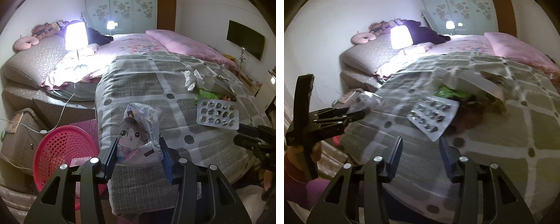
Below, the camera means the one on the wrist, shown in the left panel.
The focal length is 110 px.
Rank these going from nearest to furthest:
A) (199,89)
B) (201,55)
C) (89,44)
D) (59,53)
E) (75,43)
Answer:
(199,89) → (75,43) → (201,55) → (59,53) → (89,44)

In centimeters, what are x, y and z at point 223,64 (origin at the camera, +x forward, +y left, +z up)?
(63.5, -75.5, 44.8)

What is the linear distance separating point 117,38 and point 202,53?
1.372m

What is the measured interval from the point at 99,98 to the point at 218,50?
2822mm

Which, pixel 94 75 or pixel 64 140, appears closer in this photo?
pixel 64 140

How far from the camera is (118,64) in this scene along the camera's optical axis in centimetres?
30.4

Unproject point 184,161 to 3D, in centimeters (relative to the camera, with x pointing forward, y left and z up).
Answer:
(7.5, -3.7, -3.8)

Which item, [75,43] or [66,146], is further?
[75,43]

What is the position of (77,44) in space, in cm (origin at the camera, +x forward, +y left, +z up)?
(48.7, 38.3, 45.0)

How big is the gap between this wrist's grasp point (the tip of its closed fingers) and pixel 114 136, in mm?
39

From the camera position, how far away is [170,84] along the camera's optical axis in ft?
0.781

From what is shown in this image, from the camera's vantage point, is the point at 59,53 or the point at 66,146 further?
the point at 59,53

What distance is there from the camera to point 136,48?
0.908 meters

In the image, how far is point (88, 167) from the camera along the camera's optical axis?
6.7 centimetres

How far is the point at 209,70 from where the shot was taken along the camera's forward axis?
32.7 centimetres

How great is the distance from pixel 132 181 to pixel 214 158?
0.421 ft

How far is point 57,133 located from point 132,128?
24.2cm

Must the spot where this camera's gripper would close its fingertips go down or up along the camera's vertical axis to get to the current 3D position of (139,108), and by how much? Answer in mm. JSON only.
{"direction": "up", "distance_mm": 41}

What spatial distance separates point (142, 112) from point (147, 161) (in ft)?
0.179

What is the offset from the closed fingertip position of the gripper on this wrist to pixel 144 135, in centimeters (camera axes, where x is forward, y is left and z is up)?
(-2.0, -0.7, 1.3)

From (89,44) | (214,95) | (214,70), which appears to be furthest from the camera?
(89,44)

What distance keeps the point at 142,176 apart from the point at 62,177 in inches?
3.66

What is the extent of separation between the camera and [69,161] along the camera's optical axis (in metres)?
0.279

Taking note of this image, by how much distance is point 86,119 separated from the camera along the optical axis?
70.3 cm

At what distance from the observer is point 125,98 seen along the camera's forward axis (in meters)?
0.202

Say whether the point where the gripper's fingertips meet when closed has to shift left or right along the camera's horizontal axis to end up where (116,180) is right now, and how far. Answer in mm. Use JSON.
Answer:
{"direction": "left", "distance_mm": 26}

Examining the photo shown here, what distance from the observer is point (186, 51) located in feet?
2.041
